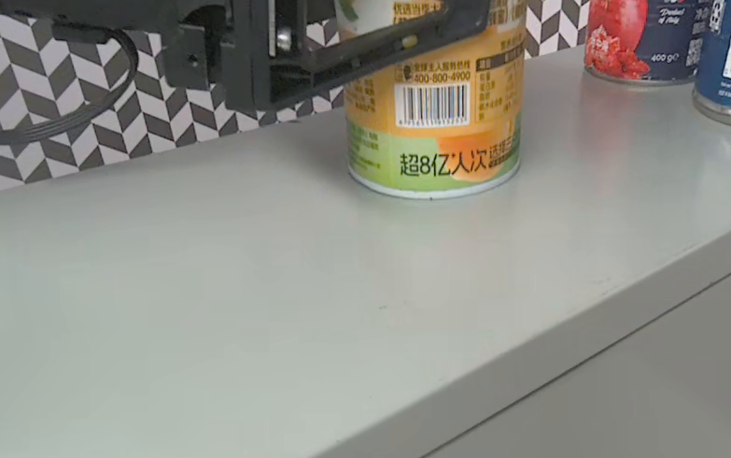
what's the real distance the spot at 117,269 to the spot at 203,383
Use centimeters. Leave out the unit.
Answer: 7.3
Compute the depth of the spot at 633,35 in camera coordinates. Use centimeters. Leave out the unit.
Answer: 34.8
how far apart the spot at 17,449 and the spot at 95,316
Use centimeters. Leave out the unit.
Answer: 5.3
Which is closer: the spot at 203,383, the spot at 117,269?
Answer: spot at 203,383
Not the pixel distance, the real one: how far is the spot at 98,327 from the spot at 236,358? Use centimeters. Leave out the unit.
Answer: 4.8
From where this photo was taken, how far away is the spot at 98,327? Use centimeters. Leave out the unit.
Answer: 19.1
I wonder if the spot at 17,449 is further away from the camera than the spot at 95,316.
Answer: No
